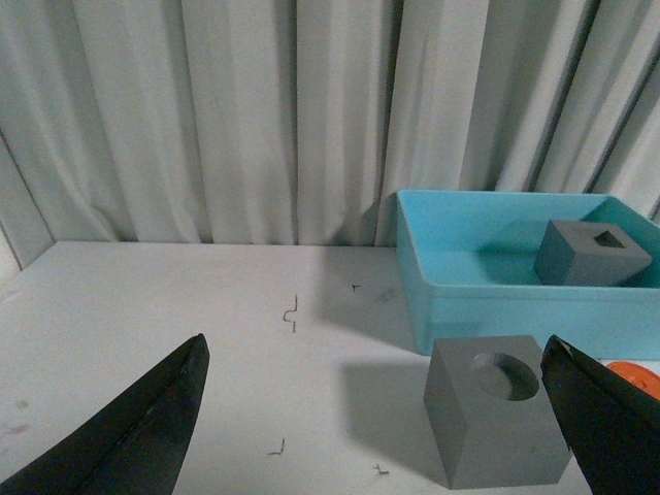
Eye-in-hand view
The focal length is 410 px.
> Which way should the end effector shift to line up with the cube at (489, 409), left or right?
right
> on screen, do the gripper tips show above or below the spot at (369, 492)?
above
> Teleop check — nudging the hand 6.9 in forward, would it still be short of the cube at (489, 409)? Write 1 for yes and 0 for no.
0
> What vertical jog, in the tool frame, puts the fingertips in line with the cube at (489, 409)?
down 7.0 in
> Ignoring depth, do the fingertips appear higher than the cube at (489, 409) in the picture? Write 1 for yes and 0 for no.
1
